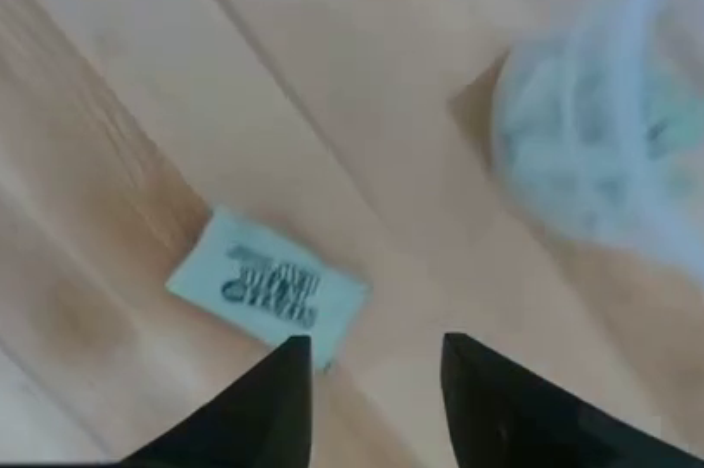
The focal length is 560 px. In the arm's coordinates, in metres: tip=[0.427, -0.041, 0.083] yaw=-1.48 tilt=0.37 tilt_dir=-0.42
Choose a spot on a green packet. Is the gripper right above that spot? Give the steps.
Green packet: at (256, 280)
Where the gripper would land: (317, 312)
Offset right in the picture ≈ -0.020 m
Offset up in the picture ≈ 0.011 m
Picture right, in the arm's axes = (cos(yaw), sin(yaw)) = (cos(-1.48), sin(-1.48)) = (0.091, -0.996)
Picture up, in the arm's axes = (-sin(yaw), cos(yaw)) = (0.996, 0.091)
Move = offset right · picture right + offset up · picture up = -0.020 · (0.091, -0.996) + 0.011 · (0.996, 0.091) = (0.009, 0.021) m
Goal = tip + move = (0.427, -0.041) + (0.009, 0.021) = (0.436, -0.020) m
Length of the move = √(0.009² + 0.021²) = 0.023 m
Lined up (within 0.02 m)? 0.023 ≥ 0.02, so no
